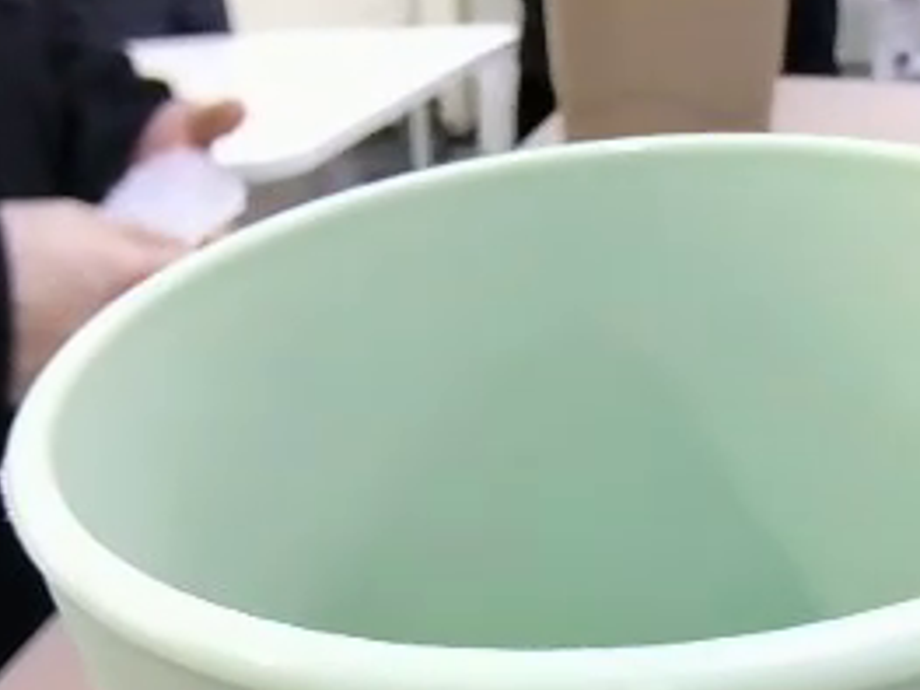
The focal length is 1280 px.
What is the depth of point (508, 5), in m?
3.593
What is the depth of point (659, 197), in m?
0.110
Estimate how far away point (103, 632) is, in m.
0.061
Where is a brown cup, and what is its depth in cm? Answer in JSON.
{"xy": [669, 29], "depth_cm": 40.0}
